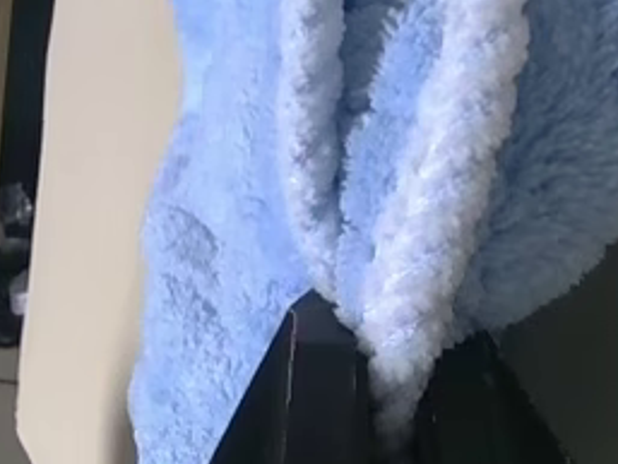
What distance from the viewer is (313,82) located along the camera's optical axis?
4.65 inches

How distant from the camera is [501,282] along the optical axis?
0.110 meters

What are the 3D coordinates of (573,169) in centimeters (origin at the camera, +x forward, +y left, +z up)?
(11.0, -3.0, 0.7)

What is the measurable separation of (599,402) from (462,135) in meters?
0.071

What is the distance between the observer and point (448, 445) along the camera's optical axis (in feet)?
0.288

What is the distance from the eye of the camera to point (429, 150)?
103 millimetres

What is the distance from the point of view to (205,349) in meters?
0.145

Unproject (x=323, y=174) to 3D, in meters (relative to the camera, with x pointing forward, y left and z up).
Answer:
(0.118, -0.002, 0.007)

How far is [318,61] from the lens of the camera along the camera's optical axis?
0.118m

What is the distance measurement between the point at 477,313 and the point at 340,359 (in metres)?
0.020

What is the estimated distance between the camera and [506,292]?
0.111 meters

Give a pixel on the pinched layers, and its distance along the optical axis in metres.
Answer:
(409, 263), 0.101 metres

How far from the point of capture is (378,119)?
0.113m

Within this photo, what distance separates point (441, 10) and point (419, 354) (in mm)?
39
